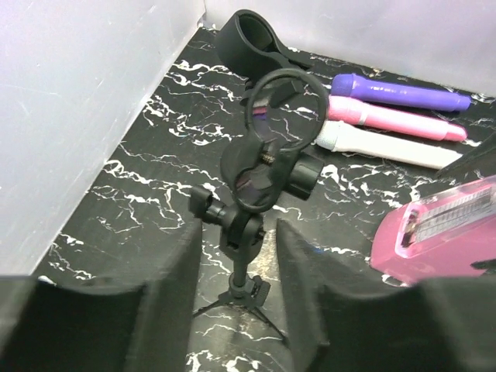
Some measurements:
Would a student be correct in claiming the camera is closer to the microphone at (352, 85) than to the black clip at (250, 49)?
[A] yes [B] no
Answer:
[B] no
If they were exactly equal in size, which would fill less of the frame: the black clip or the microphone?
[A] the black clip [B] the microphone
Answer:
[B] the microphone
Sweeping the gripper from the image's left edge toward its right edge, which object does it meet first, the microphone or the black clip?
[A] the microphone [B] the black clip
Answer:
[B] the black clip
